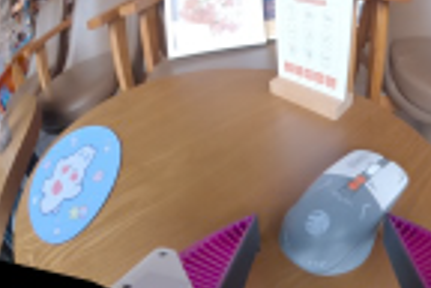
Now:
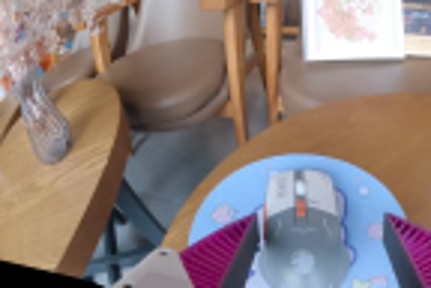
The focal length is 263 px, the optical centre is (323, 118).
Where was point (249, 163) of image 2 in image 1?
[68, 136]
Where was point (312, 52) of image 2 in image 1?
[173, 50]
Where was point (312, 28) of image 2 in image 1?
[172, 29]
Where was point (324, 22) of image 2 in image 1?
[185, 22]
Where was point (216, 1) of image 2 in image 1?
[96, 21]
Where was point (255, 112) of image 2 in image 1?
hidden
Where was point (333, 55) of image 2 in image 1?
[193, 50]
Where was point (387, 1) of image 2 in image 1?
out of view
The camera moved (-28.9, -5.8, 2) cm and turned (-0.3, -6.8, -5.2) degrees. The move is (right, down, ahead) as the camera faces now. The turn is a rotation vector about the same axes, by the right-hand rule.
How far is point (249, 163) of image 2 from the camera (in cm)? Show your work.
Match in image 1: (68, 136)
Lens distortion: too large to triangulate
Depth by eye ≈ 27.8 cm
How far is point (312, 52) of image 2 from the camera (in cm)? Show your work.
Match in image 1: (173, 50)
Lens distortion: too large to triangulate
Depth by eye ≈ 64.2 cm
